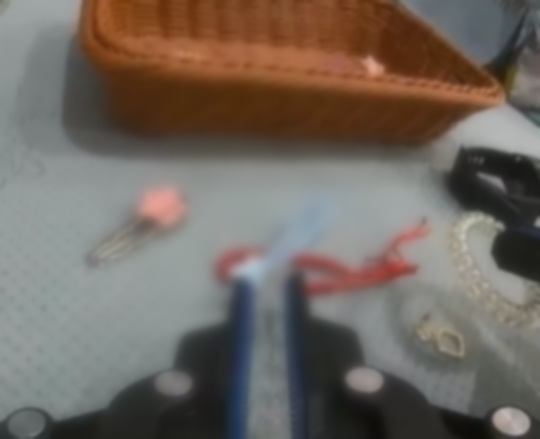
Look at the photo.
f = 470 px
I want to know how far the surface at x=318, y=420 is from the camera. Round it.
8 cm
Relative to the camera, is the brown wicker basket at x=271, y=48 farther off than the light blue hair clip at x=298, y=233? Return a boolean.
true
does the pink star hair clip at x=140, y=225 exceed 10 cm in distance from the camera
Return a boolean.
true
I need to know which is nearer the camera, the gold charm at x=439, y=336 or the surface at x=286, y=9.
the gold charm at x=439, y=336
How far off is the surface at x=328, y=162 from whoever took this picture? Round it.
29 cm
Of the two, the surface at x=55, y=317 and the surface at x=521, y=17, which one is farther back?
the surface at x=521, y=17
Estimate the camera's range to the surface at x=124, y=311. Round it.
18 cm
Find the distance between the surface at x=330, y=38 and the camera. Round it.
41 cm
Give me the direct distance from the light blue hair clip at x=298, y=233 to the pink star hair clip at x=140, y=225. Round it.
8 cm
